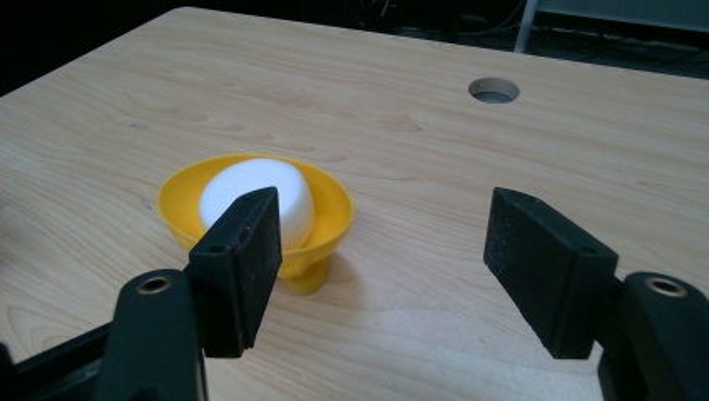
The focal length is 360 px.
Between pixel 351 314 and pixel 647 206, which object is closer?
pixel 351 314

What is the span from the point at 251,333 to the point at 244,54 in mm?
461

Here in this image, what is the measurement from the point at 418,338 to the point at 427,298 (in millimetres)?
26

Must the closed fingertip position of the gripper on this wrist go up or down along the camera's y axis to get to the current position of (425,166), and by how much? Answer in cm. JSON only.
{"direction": "up", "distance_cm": 3.5}

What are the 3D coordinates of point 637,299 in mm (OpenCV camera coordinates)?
(48, 17, 61)

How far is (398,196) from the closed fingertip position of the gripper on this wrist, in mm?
172

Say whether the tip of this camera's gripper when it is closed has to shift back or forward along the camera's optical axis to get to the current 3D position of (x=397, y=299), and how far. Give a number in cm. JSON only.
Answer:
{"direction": "forward", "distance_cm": 11.2}

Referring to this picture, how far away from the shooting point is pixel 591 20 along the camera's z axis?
1.634 m

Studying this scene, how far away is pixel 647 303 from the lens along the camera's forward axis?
0.198 ft

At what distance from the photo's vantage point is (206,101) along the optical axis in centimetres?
40.0

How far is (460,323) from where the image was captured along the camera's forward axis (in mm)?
212

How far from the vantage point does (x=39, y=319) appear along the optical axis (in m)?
0.237

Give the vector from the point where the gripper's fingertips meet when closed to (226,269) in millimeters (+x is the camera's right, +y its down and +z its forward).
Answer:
(-33, 7, -43)

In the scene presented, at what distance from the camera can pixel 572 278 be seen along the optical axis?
71 mm

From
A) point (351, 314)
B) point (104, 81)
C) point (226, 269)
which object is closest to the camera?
point (226, 269)

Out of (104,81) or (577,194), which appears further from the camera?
(104,81)

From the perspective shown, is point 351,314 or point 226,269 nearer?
point 226,269

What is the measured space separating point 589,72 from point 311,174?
329mm

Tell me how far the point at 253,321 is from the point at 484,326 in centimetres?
17.0

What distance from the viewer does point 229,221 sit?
8.4 centimetres

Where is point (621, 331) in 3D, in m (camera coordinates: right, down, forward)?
(0.049, 0.024, 0.066)

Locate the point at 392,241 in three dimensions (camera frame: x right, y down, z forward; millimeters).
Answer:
(27, 29, 254)

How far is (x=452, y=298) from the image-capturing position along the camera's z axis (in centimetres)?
22.2

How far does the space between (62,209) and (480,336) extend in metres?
0.340

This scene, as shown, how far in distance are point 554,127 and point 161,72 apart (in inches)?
17.77

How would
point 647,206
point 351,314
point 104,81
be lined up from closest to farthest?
point 351,314 → point 647,206 → point 104,81

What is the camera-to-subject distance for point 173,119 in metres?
0.381
